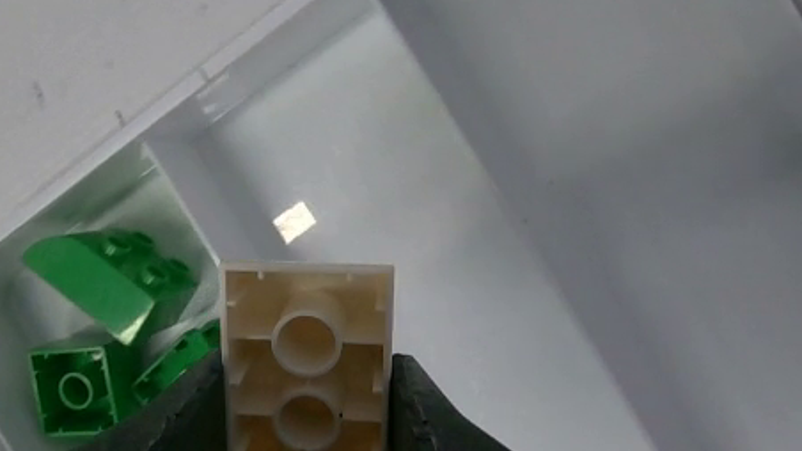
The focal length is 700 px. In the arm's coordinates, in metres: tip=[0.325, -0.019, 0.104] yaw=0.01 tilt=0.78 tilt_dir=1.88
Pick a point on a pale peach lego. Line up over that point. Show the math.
Pale peach lego: at (304, 375)
Spot straight below the gripper: (310, 370)
Error right in the image ~ 0.004 m
Error up in the image ~ 0.003 m
Image right, in the arm's axes = (cos(yaw), sin(yaw)) = (cos(0.01), sin(0.01)) = (1.000, 0.010)
Image up, in the arm's axes = (-sin(yaw), cos(yaw)) = (-0.010, 1.000)
Move = error right * image right + error up * image up = 0.004 * (1.000, 0.010) + 0.003 * (-0.010, 1.000) = (0.004, 0.003) m
New position = tip + move = (0.325, -0.019) + (0.004, 0.003) = (0.329, -0.016) m
Length of the move = sqrt(0.004**2 + 0.003**2) = 0.005 m
Lined up before moving (within 0.02 m)? 0.005 < 0.02, so yes
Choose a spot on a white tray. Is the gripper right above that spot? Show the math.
White tray: at (268, 130)
Spot straight below the gripper: (310, 370)
Error right in the image ~ -0.043 m
Error up in the image ~ 0.057 m
Image right, in the arm's axes = (cos(yaw), sin(yaw)) = (cos(0.01), sin(0.01)) = (1.000, 0.010)
Image up, in the arm's axes = (-sin(yaw), cos(yaw)) = (-0.010, 1.000)
Move = error right * image right + error up * image up = -0.043 * (1.000, 0.010) + 0.057 * (-0.010, 1.000) = (-0.044, 0.057) m
New position = tip + move = (0.325, -0.019) + (-0.044, 0.057) = (0.281, 0.038) m
Length of the move = sqrt((-0.044)**2 + 0.057**2) = 0.072 m
Lined up (within 0.02 m)? 0.072 >= 0.02, so no
